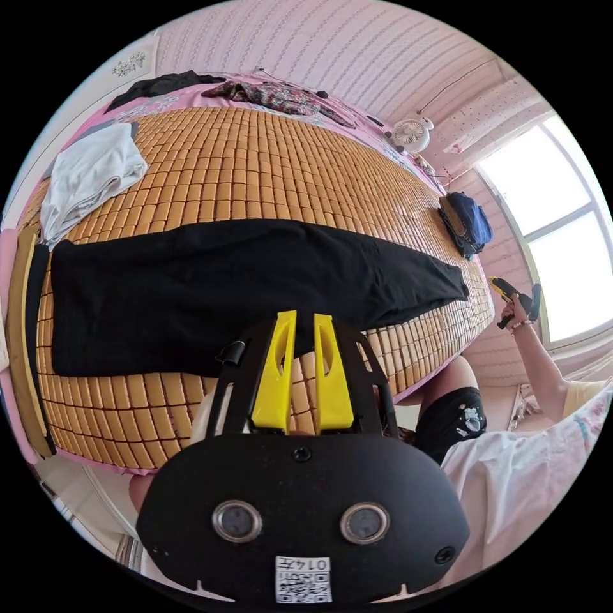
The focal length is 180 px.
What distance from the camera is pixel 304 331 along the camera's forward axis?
21.0 centimetres

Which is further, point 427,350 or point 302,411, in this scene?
point 427,350

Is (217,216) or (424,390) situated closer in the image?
(217,216)

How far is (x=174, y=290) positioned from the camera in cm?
15.6

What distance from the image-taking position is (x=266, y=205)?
0.792ft

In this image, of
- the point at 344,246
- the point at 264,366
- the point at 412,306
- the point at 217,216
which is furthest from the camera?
the point at 412,306

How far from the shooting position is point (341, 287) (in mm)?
248

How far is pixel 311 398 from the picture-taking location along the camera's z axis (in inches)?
8.02

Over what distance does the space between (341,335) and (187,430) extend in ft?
0.612

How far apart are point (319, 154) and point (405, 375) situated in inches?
20.64

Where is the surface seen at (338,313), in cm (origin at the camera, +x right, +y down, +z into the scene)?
(3.8, 0.2, 23.6)

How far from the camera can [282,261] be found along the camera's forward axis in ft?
0.716

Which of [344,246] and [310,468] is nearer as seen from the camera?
[310,468]

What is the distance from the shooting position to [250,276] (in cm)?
19.7

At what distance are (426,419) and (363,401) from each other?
1.376 feet

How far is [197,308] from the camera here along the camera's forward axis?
0.163 metres

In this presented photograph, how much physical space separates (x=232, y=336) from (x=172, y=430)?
12.6 cm

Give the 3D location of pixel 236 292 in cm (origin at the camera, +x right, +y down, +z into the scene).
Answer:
(-7.9, -2.1, 18.5)

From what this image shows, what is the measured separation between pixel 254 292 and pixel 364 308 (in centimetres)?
15.6

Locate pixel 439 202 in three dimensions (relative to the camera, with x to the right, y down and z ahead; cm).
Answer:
(57.3, -48.0, 57.8)

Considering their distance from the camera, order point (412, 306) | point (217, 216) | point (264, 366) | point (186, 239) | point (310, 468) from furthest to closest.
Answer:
point (412, 306) → point (217, 216) → point (186, 239) → point (264, 366) → point (310, 468)

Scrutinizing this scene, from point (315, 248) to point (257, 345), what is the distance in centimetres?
18.8

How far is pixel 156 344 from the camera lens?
0.139 metres
